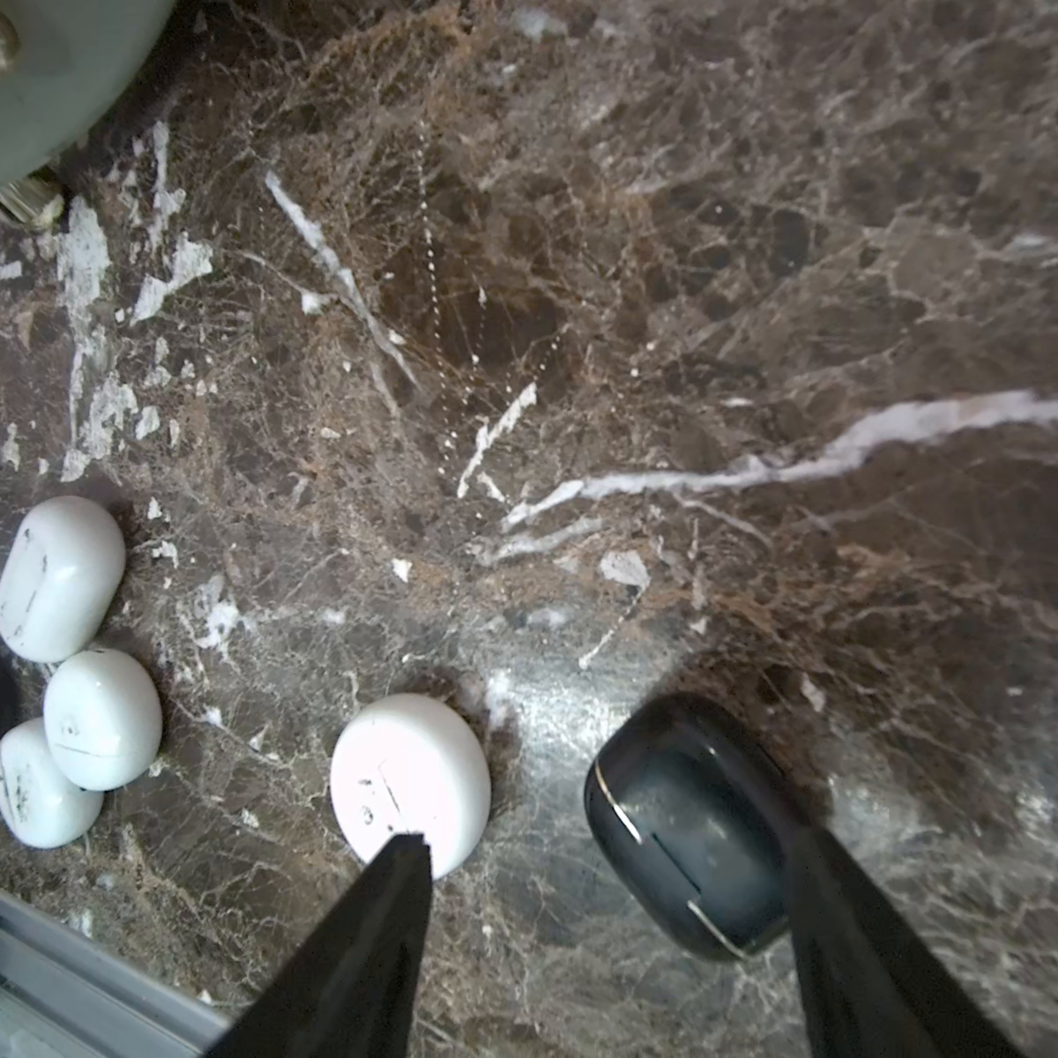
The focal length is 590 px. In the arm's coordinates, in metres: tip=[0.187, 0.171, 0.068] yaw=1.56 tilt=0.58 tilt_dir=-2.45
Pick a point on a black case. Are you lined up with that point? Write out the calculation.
Black case: at (696, 826)
Where the gripper would land: (676, 766)
Error right in the image: about 0.004 m
Error up in the image: about -0.012 m
Image right, in the arm's axes = (cos(yaw), sin(yaw)) = (cos(1.56), sin(1.56)) = (0.011, 1.000)
Image up, in the arm's axes = (-sin(yaw), cos(yaw)) = (-1.000, 0.011)
Move = error right * image right + error up * image up = 0.004 * (0.011, 1.000) + (-0.012) * (-1.000, 0.011) = (0.012, 0.004) m
New position = tip + move = (0.187, 0.171) + (0.012, 0.004) = (0.199, 0.175) m
Length of the move = sqrt(0.012^2 + 0.004^2) = 0.013 m
Lined up (within 0.02 m)? 0.013 < 0.02, so yes
